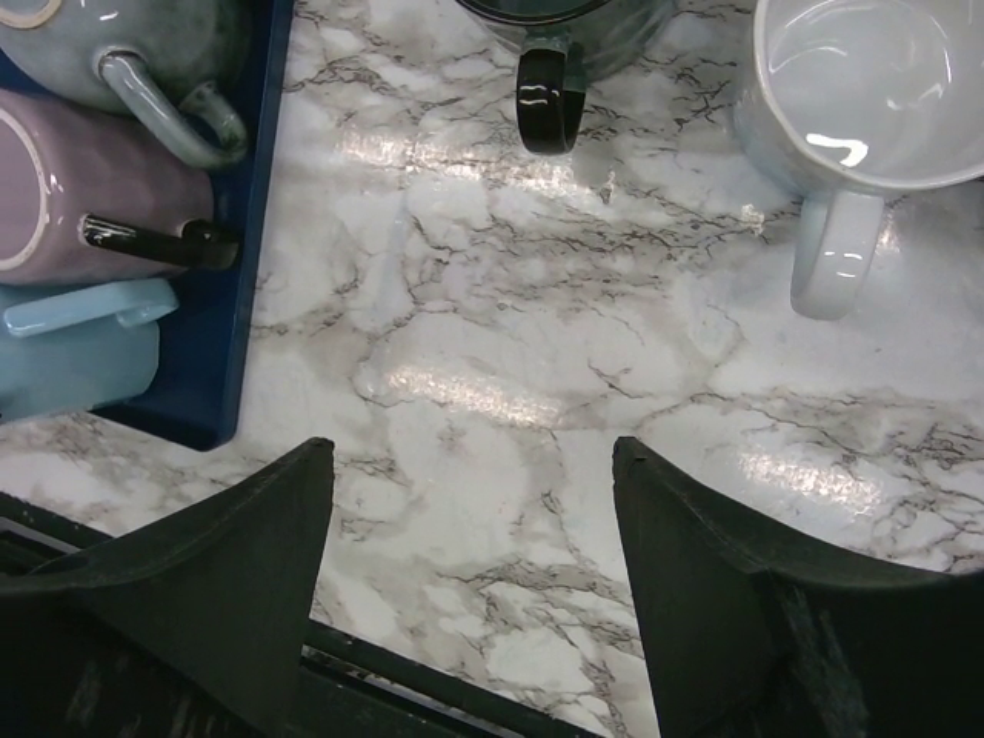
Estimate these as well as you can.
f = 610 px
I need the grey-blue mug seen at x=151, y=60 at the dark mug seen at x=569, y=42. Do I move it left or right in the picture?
right

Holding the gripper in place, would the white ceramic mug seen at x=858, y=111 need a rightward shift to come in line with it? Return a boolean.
false

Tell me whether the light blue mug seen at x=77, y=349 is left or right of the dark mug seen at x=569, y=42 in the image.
left

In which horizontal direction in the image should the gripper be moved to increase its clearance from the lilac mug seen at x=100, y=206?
right

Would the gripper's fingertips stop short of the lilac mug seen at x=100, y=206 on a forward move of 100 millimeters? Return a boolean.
true

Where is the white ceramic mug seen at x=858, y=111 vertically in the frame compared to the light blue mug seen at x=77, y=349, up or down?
up

